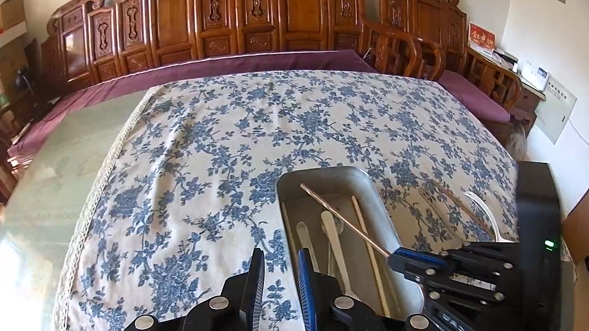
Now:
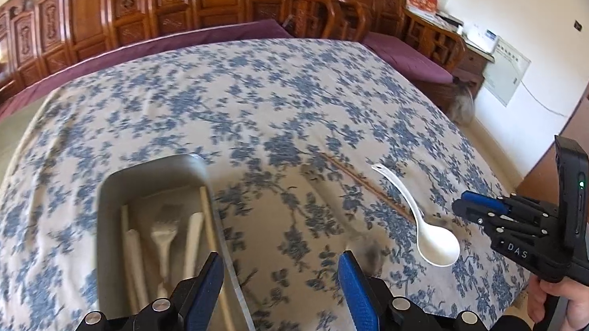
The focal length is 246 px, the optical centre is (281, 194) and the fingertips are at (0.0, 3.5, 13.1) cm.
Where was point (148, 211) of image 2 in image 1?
[307, 211]
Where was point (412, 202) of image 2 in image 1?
[492, 222]
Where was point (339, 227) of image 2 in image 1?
[448, 235]
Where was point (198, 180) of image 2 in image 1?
[356, 189]
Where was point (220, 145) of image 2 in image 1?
[356, 164]
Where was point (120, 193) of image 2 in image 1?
[286, 191]
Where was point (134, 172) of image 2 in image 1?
[305, 175]
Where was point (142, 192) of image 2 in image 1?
[302, 194]
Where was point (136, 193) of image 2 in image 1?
[297, 194]
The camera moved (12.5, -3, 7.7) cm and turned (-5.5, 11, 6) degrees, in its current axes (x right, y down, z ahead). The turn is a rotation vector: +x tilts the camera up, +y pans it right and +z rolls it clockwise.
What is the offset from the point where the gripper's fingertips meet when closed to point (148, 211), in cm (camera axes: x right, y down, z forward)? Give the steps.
In image 1: (307, 211)
Lens distortion: too large to triangulate
Depth ≈ 25.4 cm
Right of the camera ≈ -15.4 cm
Down from the camera ≈ 1.9 cm
Offset = (right, down, depth) − fingertips = (-15.4, 1.9, 25.4) − (0.0, 3.5, 13.1) = (-15.4, -1.6, 12.3) cm
Would closing now pinch that exact spot? no
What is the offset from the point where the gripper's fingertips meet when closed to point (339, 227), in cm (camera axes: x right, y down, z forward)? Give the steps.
In image 1: (448, 235)
Lens distortion: too large to triangulate
Depth ≈ 27.0 cm
Right of the camera = (x − centre x) × depth ÷ focal length = (339 − 281) × 27.0 ÷ 246 = 6.4 cm
Down from the camera = (y − centre y) × depth ÷ focal length = (227 − 194) × 27.0 ÷ 246 = 3.6 cm
Offset = (right, down, depth) − fingertips = (6.4, 3.6, 27.0) − (0.0, 3.5, 13.1) = (6.4, 0.1, 13.9) cm
Would closing now pinch that exact spot? no
